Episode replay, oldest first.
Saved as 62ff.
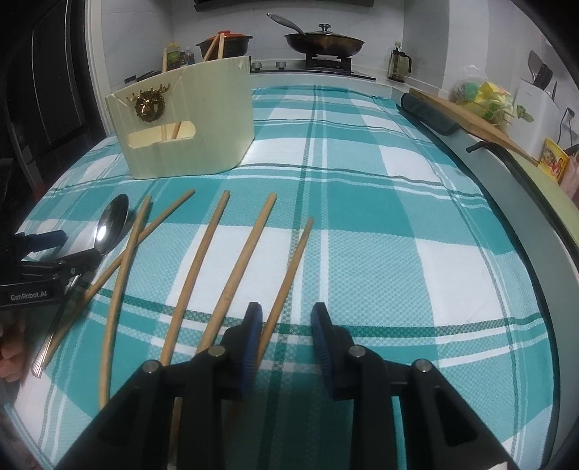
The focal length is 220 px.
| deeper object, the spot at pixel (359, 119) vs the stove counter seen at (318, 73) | The stove counter seen at (318, 73) |
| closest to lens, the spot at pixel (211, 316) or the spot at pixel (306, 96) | The spot at pixel (211, 316) |
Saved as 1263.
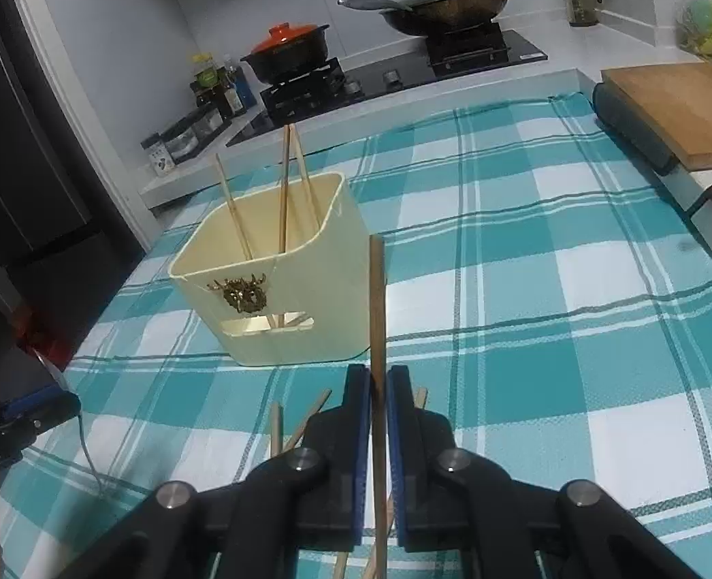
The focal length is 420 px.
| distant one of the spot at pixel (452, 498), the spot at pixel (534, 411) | The spot at pixel (534, 411) |
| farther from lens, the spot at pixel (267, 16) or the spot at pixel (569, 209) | The spot at pixel (267, 16) |
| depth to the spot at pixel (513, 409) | 27.2 cm |
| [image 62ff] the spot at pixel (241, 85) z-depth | 19.1 cm |
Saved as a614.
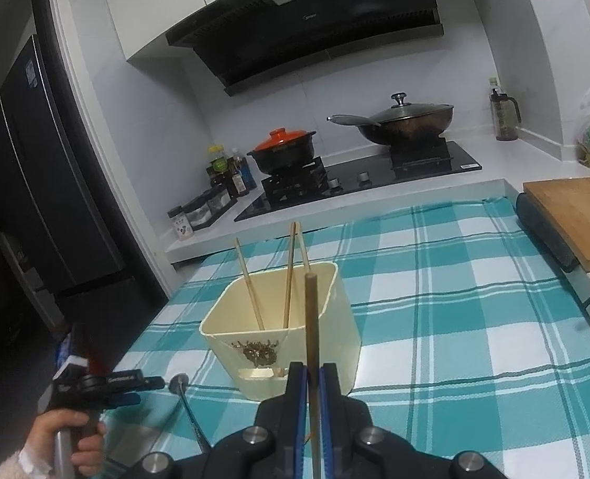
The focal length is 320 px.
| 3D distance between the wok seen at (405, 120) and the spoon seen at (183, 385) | 82.2 cm |
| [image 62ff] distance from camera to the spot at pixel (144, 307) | 12.4 cm |
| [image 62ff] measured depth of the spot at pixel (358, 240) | 15.8 cm |
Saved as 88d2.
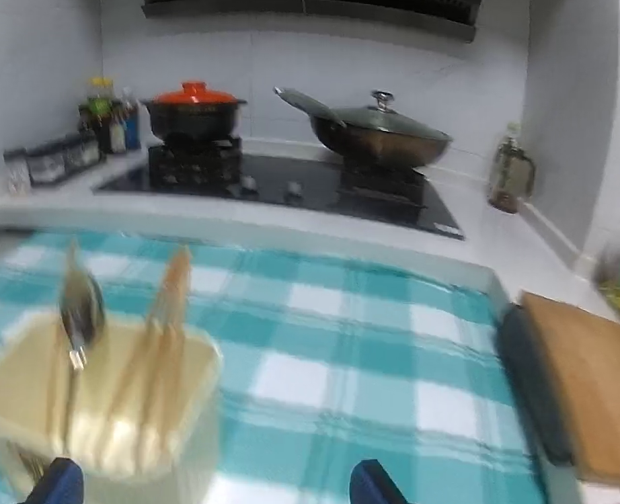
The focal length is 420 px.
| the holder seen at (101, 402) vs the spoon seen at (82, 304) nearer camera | The spoon |
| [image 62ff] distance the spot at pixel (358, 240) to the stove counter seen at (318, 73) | 67.1 cm |
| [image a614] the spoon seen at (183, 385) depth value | 45.9 cm |
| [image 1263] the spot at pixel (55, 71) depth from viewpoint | 67.5 cm |
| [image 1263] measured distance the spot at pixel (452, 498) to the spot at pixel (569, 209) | 41.2 cm |
